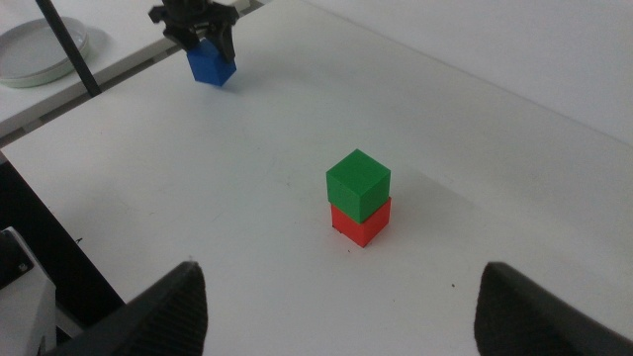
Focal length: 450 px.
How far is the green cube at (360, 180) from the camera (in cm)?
50.3
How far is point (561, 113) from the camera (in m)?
0.660
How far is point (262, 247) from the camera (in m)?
0.535
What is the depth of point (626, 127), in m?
0.602
